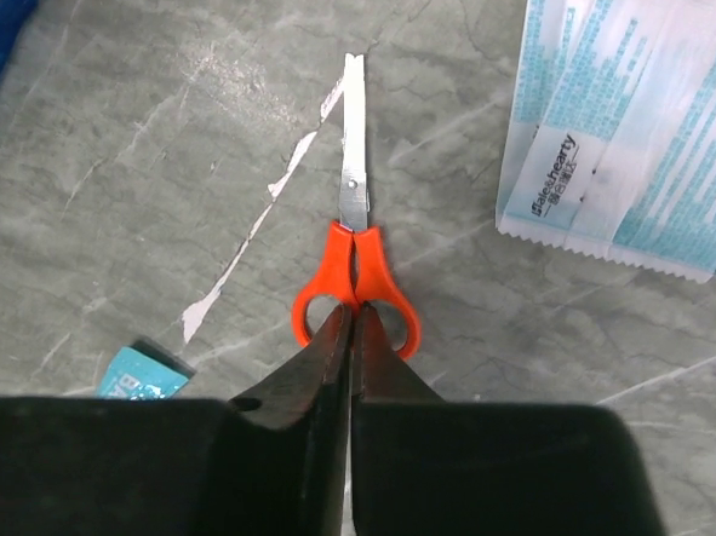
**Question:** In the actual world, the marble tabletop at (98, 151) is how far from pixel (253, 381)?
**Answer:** 0.089 m

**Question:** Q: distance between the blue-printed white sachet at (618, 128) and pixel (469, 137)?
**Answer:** 0.036 m

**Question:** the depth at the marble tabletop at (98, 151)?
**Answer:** 0.138 m

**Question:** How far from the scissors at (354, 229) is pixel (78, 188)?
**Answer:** 0.084 m

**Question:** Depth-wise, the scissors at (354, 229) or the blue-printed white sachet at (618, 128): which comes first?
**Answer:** The blue-printed white sachet

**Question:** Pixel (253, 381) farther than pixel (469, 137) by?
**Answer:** 0.047 m

